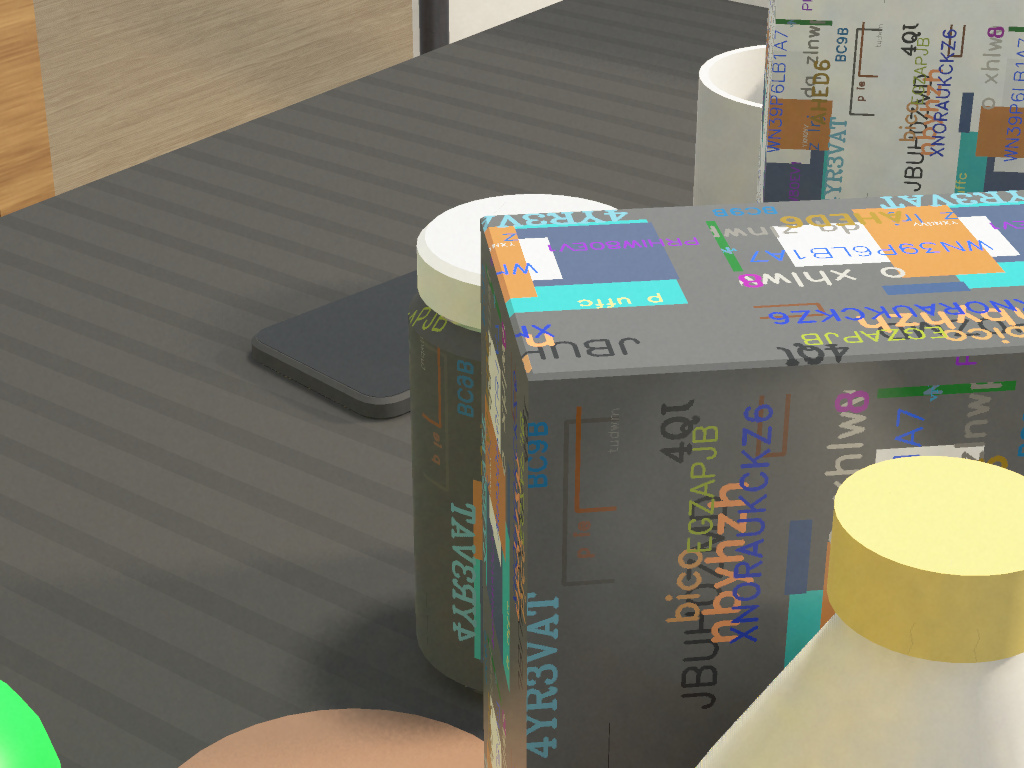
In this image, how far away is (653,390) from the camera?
0.290m

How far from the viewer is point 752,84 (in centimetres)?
69.9

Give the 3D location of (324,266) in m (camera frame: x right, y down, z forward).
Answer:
(-0.072, -0.045, 0.750)

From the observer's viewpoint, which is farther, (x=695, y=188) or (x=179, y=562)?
(x=695, y=188)

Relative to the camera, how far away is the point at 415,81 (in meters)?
0.948

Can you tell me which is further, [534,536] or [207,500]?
[207,500]

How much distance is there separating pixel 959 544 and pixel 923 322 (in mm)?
65

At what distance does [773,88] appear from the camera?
17.52 inches

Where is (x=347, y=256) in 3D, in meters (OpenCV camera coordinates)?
(-0.064, -0.050, 0.759)

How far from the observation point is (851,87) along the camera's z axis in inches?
17.44

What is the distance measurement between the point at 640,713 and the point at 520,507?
4.1 cm

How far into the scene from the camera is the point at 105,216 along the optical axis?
795 mm

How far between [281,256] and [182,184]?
91 millimetres

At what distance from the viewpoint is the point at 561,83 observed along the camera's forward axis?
0.946 metres

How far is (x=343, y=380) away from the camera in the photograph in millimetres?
647

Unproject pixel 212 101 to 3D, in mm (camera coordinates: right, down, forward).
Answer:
(-543, -512, 3536)

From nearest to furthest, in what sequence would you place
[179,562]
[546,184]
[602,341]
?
[602,341] < [179,562] < [546,184]

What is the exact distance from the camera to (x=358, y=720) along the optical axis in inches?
19.27

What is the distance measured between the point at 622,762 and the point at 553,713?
0.052 feet

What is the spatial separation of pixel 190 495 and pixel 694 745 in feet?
0.999

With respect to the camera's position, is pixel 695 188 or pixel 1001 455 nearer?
pixel 1001 455

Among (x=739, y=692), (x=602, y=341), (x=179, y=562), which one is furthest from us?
(x=179, y=562)

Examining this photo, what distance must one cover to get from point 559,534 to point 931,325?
0.216 ft
